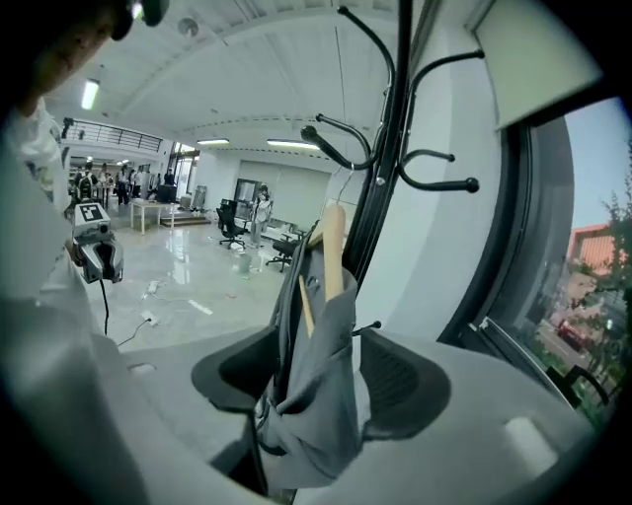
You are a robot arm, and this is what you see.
From where the camera sits, does the spot at pixel <226, 283> lie nearer than the spot at pixel <251, 253>? Yep
From where the camera sits, does the spot at pixel <310, 158> lie nearer than the spot at pixel <231, 304>? Nope
From where the camera sits, does the spot at pixel <355, 155> lie nearer than the spot at pixel <225, 160>? Yep
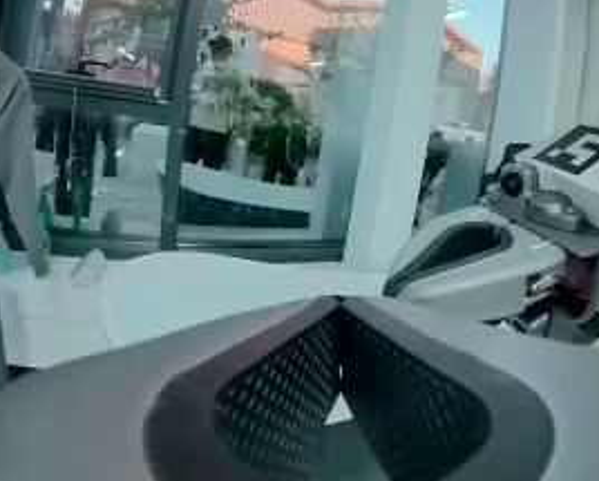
From where the camera sits, does the spot at pixel <255, 166> lie nearer than the spot at pixel <521, 233>? Nope
From where the camera sits, does the spot at pixel <224, 242> lie nearer than the spot at pixel <249, 19>? Nope
From where the camera sits, does the spot at pixel <385, 256> lie nearer than the spot at pixel <124, 61>? Nope
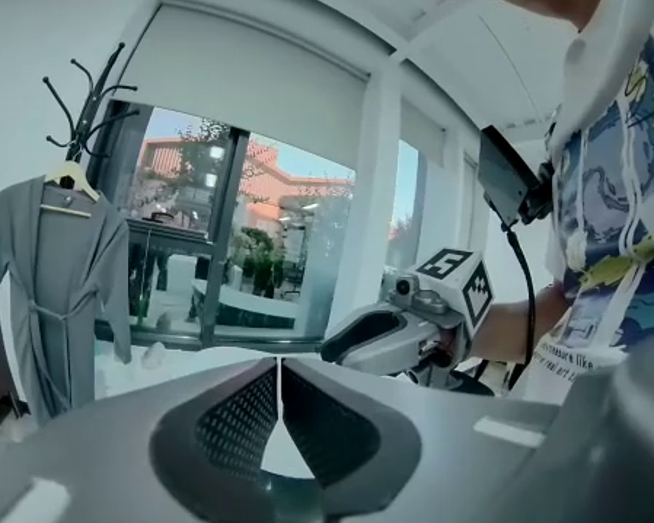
From where the camera sits, does the spot at pixel <284, 278> lie nearer than the spot at pixel <179, 340>? Nope
From where the camera sits, does the spot at pixel <236, 146> lie nearer than the spot at pixel <261, 348>? Yep
From where the camera sits, does the spot at pixel <217, 289> lie nearer than the spot at pixel <131, 86>? Nope
